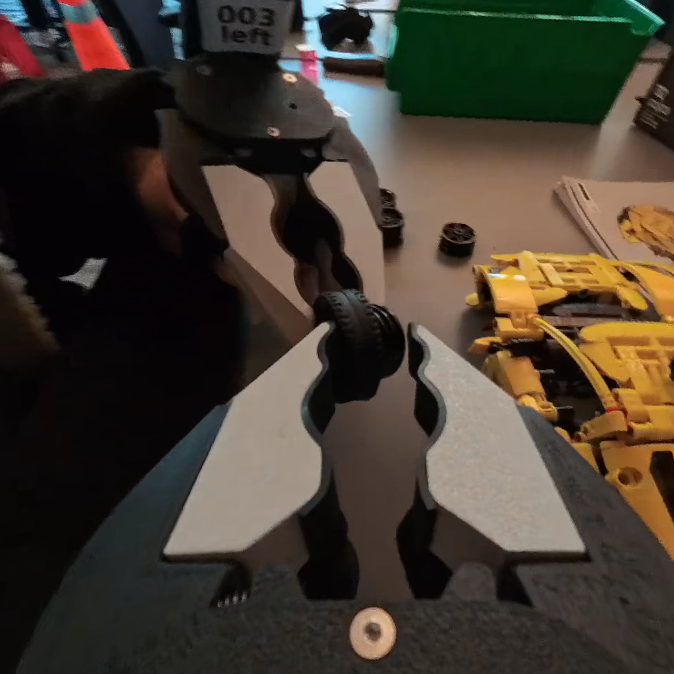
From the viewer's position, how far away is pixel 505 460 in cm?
7.4

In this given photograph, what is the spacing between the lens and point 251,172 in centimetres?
19.6

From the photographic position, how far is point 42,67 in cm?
274.1

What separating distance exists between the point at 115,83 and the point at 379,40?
24.95 inches

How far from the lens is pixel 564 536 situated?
0.058m

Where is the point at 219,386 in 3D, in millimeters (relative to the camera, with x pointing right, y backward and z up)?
(-65, -228, -30)

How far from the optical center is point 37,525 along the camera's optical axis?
0.171 metres

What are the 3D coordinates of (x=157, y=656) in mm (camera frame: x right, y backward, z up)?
(-22, -47, -40)

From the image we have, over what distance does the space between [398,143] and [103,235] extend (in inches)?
12.83

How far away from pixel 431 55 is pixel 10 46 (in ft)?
9.992

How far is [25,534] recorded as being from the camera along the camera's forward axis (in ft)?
0.554

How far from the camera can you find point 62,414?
0.210 metres

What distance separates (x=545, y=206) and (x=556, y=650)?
1.332ft

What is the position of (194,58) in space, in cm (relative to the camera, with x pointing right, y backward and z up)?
(-6.2, -19.6, 12.5)

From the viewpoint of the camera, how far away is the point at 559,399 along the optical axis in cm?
19.3

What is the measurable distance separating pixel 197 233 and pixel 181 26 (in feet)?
0.299

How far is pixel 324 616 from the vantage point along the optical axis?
49 mm

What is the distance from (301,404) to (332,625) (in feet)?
0.171
